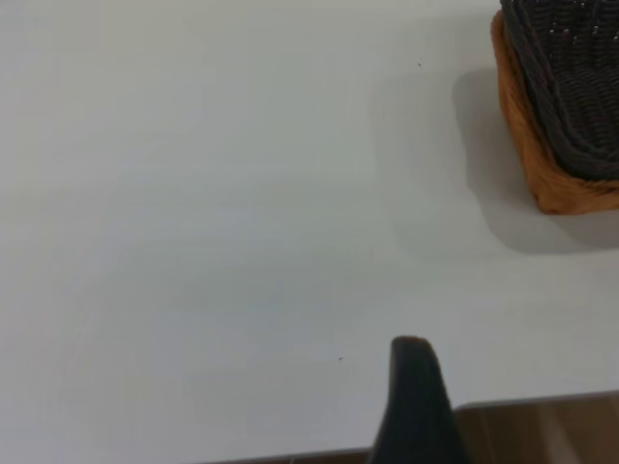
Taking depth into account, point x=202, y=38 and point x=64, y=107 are 14.8 cm apart.
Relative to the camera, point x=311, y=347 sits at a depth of 47.3 cm.
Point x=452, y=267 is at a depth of 51.2 cm.
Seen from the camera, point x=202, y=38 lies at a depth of 61.6 cm.
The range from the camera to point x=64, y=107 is 56.9 cm.
